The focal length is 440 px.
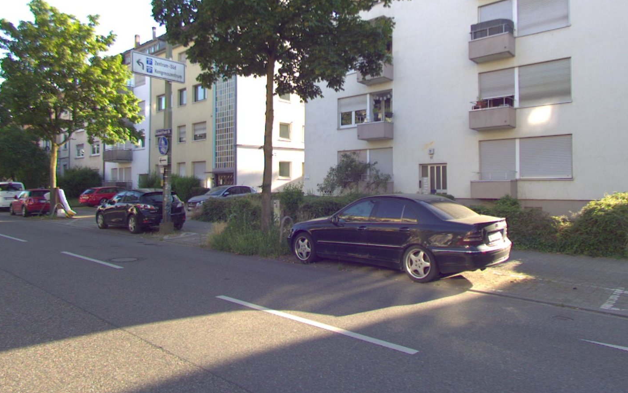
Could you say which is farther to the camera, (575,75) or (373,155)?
(373,155)

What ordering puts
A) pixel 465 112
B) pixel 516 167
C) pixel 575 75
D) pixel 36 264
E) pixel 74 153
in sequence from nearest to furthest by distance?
pixel 36 264 → pixel 575 75 → pixel 516 167 → pixel 465 112 → pixel 74 153

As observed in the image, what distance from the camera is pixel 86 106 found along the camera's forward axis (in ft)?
76.0

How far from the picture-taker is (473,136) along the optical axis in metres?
18.4

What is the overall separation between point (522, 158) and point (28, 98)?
899 inches

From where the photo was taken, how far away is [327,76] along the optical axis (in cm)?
1073

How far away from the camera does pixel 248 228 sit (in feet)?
36.4

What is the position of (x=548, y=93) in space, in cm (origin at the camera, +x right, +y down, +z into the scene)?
(902, -385, 1643)

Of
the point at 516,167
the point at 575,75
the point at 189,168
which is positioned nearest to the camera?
the point at 575,75

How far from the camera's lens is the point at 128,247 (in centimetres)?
1116

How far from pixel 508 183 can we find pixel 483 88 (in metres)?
4.20

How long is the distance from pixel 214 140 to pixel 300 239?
2293 centimetres

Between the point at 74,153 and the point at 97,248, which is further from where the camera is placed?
the point at 74,153

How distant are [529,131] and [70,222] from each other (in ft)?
64.3

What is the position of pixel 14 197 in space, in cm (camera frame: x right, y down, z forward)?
(-1619, 1, 2461)

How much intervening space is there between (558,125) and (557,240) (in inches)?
325

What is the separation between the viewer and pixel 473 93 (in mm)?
18315

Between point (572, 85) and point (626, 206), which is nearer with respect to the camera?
point (626, 206)

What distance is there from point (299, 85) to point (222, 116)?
19119mm

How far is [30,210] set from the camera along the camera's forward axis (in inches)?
919

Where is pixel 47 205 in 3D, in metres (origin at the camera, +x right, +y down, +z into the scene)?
(-13.98, 0.43, 23.86)

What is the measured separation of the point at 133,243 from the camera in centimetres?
1220

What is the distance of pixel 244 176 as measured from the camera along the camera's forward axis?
29.3 m
